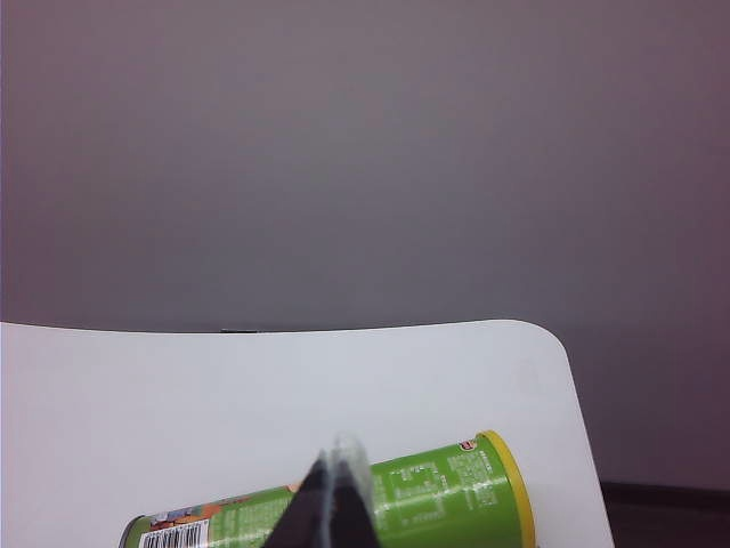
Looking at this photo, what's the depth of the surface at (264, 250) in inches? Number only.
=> 34.5
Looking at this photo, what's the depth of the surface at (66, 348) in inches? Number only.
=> 21.0
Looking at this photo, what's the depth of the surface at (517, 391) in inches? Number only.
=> 16.5
